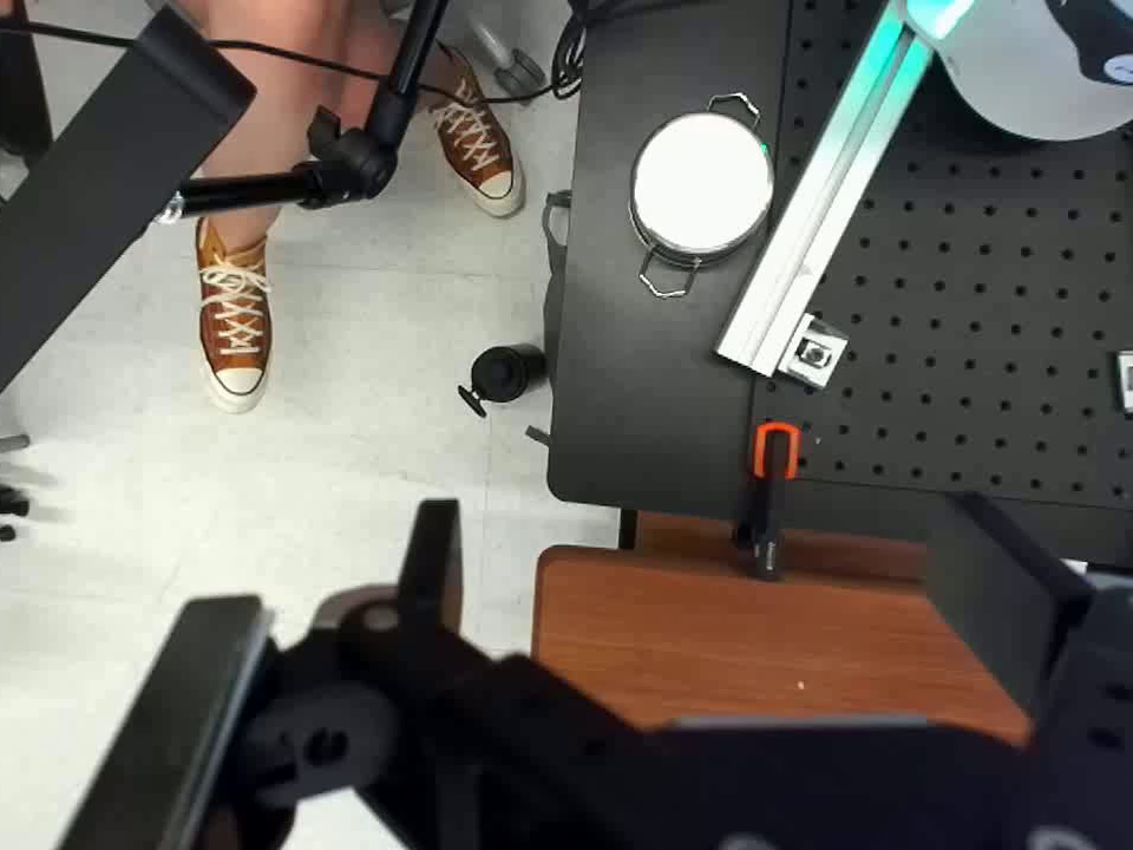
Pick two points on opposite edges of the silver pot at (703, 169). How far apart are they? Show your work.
Physical size ~ 8.5 cm
Edges: (630, 205), (772, 185)
Size in the image = sqrt((772 - 630)**2 + (205 - 185)**2) = 143 px
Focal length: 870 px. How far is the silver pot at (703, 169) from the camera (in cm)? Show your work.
Depth = focal length * physical size / size in the image = 870 * 8.5 / 143 = 51.7 cm
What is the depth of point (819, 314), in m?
0.600
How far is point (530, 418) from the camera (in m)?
1.482
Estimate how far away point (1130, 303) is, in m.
0.571
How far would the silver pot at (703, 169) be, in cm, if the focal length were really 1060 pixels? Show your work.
Depth = focal length * physical size / size in the image = 1060 * 8.5 / 143 = 63.0 cm
